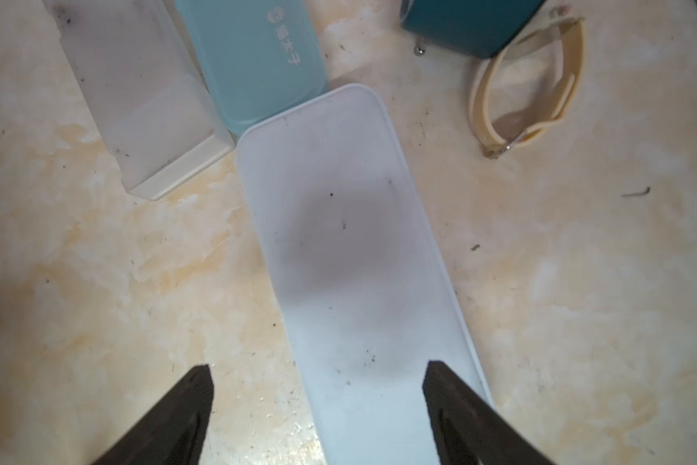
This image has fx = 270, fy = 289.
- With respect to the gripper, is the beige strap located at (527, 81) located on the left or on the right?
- Confirmed: right.
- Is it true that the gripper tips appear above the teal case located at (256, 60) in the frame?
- No.
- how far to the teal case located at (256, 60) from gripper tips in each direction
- Move the gripper 0.039 m to the left, 0.104 m up and 0.138 m forward.
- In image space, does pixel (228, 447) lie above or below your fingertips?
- Pixel (228, 447) appears below the fingertips in the shot.
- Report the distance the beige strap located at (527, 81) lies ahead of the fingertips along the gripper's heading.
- Looks like 0.117 m.
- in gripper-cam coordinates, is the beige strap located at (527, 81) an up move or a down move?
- Looks like up.
